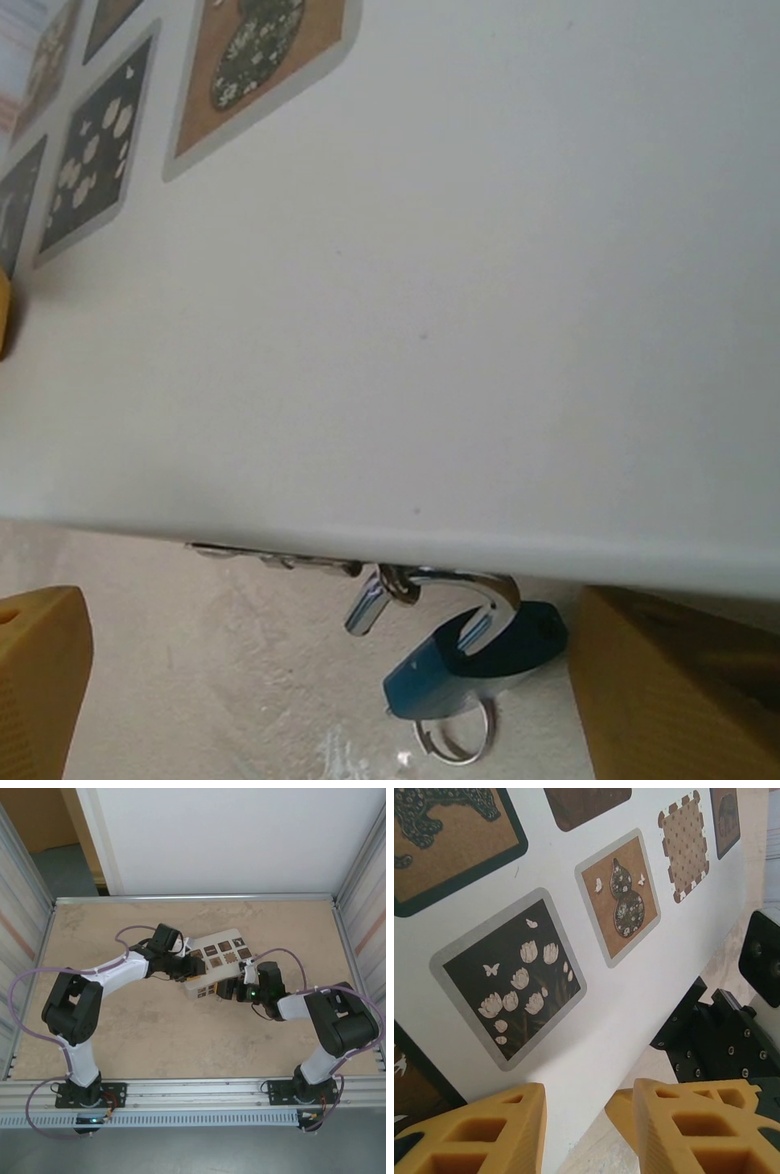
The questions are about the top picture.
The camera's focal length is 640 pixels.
Input: What offset, measured in the gripper's frame, separates the fingertips from the white box at column 459, row 244?
Output: Right: 0.4 inches / up: 2.4 inches / back: 0.8 inches.
